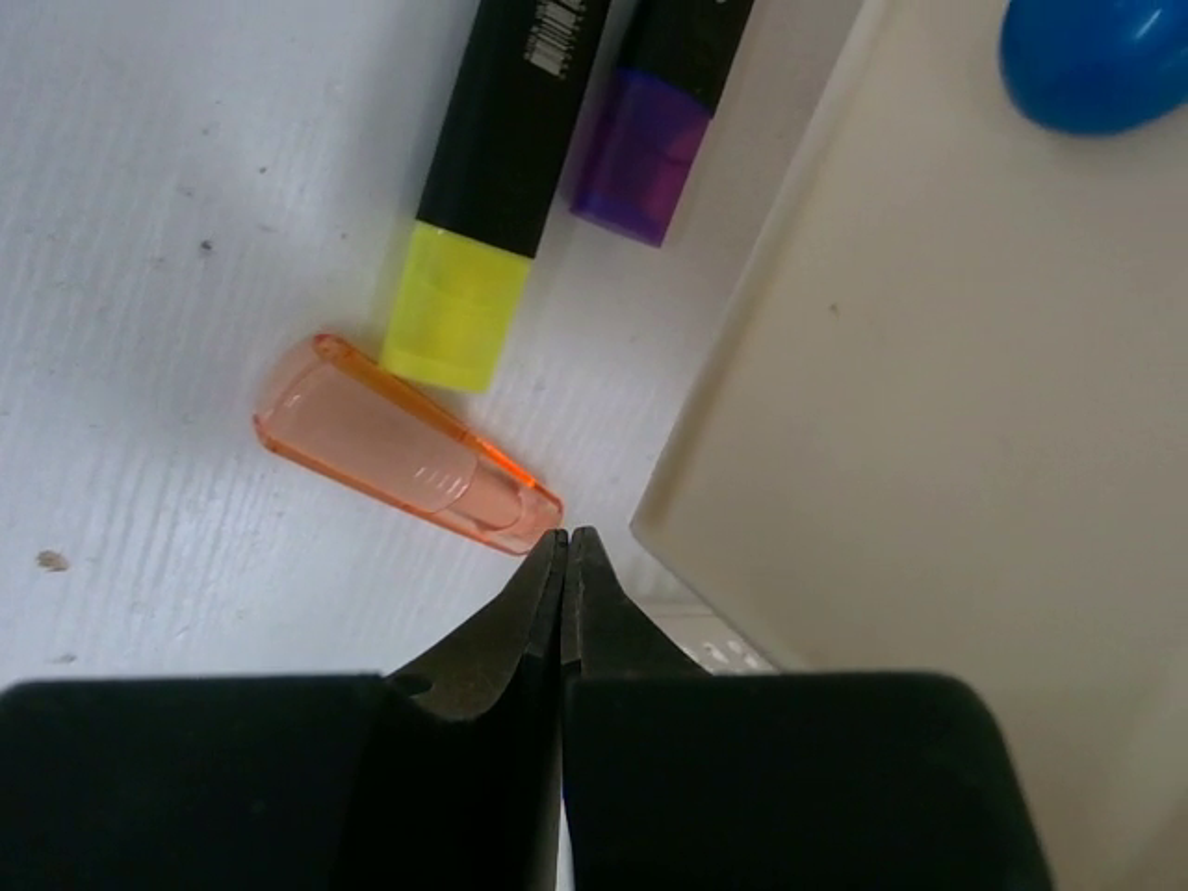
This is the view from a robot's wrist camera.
Question: Moving from the black purple-capped highlighter @ 659,112 to the black yellow-capped highlighter @ 474,205, does the horizontal pixel coordinate increase?
[A] yes
[B] no
Answer: B

Question: The translucent orange cap @ 409,446 should sit in the middle of the final image. Adding canvas is not allowed, only trimming: which side, left or right?
[A] right
[B] left
Answer: A

Question: To decrease the gap between the black purple-capped highlighter @ 659,112 and the translucent orange cap @ 409,446 by moving only the black purple-capped highlighter @ 659,112, do I sweep it left or right in the image?
[A] left
[B] right
Answer: A

Question: Which is safer from a crop that removes the top part of the photo, the black yellow-capped highlighter @ 474,205 or the translucent orange cap @ 409,446?
[A] the black yellow-capped highlighter
[B] the translucent orange cap
Answer: B

